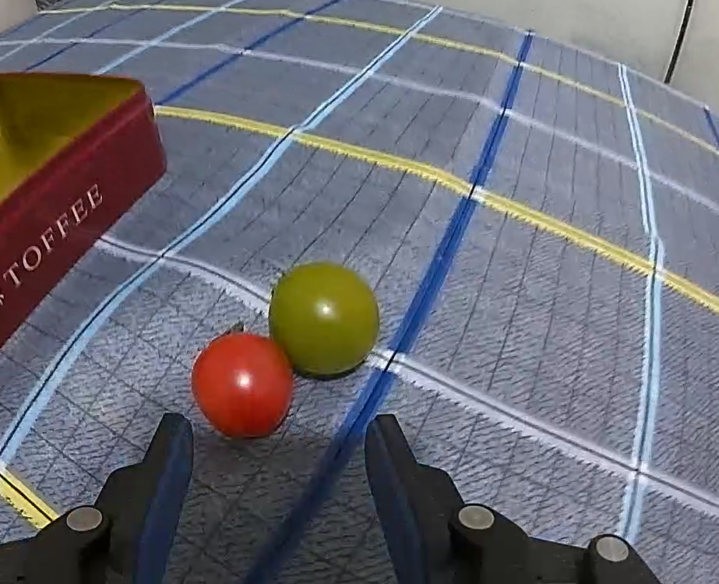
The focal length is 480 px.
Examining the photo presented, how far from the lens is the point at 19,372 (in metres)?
0.148

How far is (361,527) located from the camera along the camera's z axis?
0.422 ft

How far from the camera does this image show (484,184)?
0.240m

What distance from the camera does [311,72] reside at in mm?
318

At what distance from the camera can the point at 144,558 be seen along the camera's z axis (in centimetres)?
6.5

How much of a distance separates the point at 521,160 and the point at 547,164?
0.66 inches

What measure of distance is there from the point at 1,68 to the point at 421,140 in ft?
1.435

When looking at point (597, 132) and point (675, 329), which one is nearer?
point (675, 329)

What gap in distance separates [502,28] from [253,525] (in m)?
0.497

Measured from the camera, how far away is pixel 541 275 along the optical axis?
20.2 cm

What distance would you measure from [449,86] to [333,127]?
108mm

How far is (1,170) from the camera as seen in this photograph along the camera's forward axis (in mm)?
232

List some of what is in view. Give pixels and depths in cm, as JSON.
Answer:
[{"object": "red tomato", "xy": [242, 387], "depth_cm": 12.9}, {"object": "tin", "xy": [32, 274], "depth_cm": 16.2}, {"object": "green tomato", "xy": [324, 317], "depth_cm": 14.2}]

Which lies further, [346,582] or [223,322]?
[223,322]

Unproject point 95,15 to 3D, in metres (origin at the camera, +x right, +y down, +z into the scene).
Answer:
(-0.307, -0.349, 0.450)

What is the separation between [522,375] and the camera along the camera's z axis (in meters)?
0.168

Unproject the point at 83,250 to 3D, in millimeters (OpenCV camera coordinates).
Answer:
(-123, -20, 189)

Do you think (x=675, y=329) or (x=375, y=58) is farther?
(x=375, y=58)
